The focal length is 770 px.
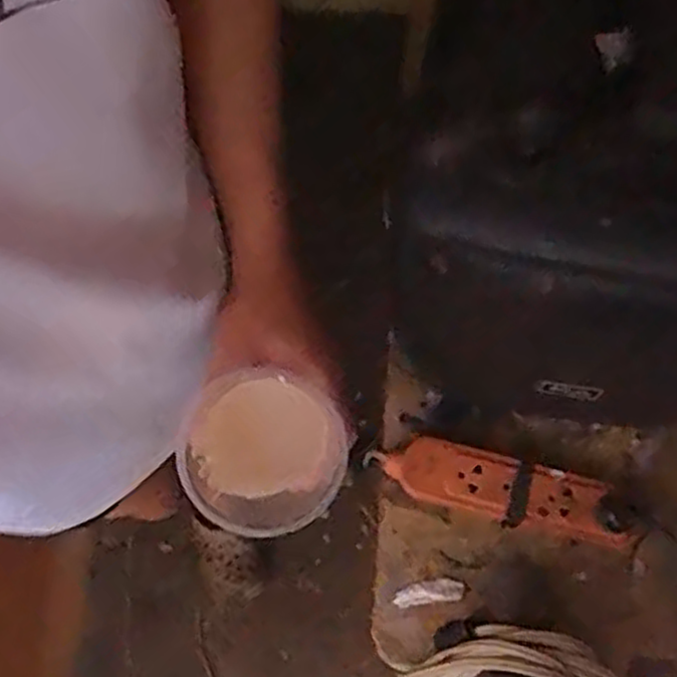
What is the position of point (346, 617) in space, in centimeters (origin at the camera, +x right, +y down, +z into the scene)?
(1.2, 46.7, 127.3)

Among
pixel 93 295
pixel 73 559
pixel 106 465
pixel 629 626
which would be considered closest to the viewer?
pixel 93 295

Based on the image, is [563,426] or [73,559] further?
[73,559]

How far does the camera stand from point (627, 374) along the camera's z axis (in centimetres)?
69.8

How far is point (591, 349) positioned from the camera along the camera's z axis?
0.716m

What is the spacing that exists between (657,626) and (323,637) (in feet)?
2.501

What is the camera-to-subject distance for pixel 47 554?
1285 mm

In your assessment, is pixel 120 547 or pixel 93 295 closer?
pixel 93 295

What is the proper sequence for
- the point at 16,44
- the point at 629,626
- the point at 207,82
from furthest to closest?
1. the point at 629,626
2. the point at 207,82
3. the point at 16,44

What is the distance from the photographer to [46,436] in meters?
0.465

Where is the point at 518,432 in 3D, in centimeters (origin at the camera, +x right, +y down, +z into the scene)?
(16.2, 8.4, 68.5)

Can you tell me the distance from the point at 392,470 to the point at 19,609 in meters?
0.881

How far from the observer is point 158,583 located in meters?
1.303

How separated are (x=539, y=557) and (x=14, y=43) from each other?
54.6 centimetres

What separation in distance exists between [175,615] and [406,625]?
76.4 cm

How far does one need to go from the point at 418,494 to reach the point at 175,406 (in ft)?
0.727

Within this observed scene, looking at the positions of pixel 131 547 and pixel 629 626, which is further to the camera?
pixel 131 547

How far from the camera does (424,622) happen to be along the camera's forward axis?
634 millimetres

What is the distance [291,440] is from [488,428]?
0.263 meters

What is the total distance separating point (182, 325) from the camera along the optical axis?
483 millimetres

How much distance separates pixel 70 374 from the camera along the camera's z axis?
43.1cm

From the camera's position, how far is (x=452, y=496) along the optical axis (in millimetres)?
642

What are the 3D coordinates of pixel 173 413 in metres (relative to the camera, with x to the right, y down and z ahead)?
(-0.121, 0.055, 0.574)
